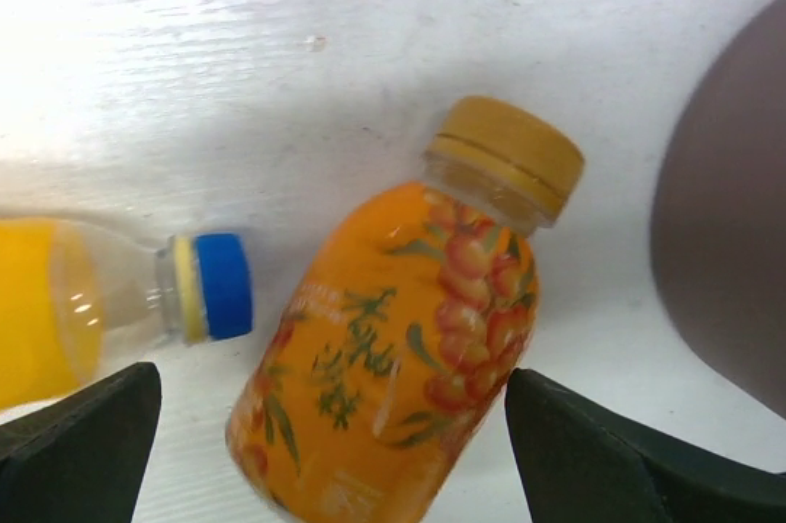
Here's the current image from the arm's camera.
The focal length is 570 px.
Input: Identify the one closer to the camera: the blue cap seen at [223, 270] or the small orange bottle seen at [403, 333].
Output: I'd say the small orange bottle.
